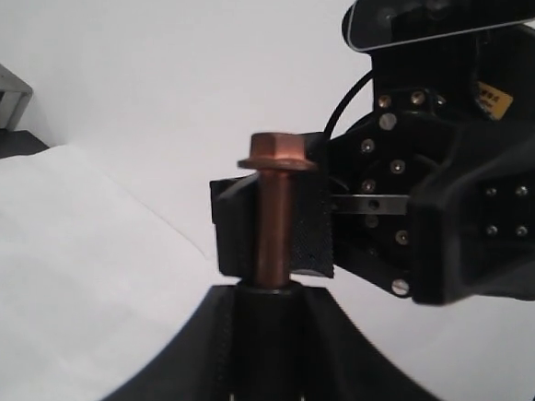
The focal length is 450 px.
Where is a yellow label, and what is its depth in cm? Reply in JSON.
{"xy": [492, 96], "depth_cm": 15.8}
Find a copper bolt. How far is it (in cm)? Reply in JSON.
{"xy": [273, 203], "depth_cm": 10.9}
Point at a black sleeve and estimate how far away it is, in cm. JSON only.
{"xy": [265, 358], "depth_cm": 10.2}
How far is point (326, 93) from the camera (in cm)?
65.9
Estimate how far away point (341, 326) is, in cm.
9.2
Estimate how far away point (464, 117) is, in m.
0.161
